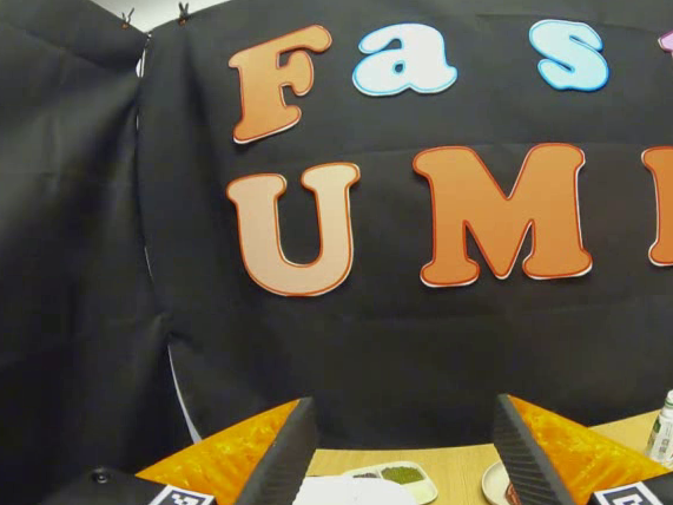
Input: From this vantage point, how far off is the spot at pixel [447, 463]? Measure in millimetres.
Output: Its depth is about 606 millimeters.
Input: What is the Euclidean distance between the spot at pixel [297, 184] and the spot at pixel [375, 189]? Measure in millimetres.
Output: Best guess: 174 millimeters.
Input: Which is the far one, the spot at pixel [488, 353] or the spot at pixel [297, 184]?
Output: The spot at pixel [297, 184], it's more distant.
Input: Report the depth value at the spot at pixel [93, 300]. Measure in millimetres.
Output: The depth is 742 millimeters.
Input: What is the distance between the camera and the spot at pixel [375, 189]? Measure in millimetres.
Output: Close to 739 millimeters.
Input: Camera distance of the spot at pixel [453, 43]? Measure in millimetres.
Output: Estimated at 660 millimeters.
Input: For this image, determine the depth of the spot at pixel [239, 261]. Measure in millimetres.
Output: About 895 millimeters from the camera.
